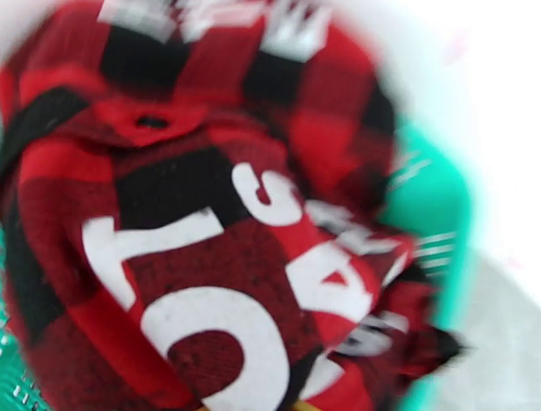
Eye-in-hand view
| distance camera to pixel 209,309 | 7.0 cm |
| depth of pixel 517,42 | 17.0 cm |
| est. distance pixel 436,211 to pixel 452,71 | 10.4 cm |
